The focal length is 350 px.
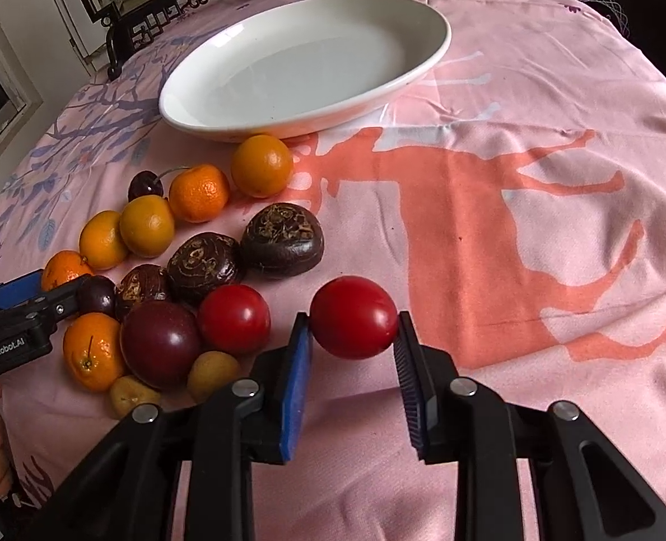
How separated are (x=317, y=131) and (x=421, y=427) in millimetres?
195

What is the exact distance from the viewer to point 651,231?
121mm

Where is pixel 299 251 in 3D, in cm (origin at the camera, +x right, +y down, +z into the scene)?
(-1.5, -0.8, 15.6)

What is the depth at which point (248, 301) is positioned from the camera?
0.14 meters

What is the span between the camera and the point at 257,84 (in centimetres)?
26.9

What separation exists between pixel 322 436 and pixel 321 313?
2.01 inches

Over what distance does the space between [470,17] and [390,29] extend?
10.2 centimetres

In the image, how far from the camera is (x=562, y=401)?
0.07 m

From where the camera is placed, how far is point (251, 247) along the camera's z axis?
0.520 feet

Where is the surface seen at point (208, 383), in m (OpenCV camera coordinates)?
(-0.050, 0.046, 0.127)

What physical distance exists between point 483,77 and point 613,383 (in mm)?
228

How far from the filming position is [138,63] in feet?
1.48

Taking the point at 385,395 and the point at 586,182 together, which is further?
the point at 586,182

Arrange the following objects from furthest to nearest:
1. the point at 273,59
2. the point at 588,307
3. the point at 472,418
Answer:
the point at 273,59
the point at 588,307
the point at 472,418

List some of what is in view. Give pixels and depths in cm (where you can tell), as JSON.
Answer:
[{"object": "red tomato", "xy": [355, 316], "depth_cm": 11.1}, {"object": "white oval plate", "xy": [417, 55]}]

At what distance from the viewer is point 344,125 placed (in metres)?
0.21

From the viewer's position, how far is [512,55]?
225 mm

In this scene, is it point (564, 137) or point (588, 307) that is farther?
point (564, 137)
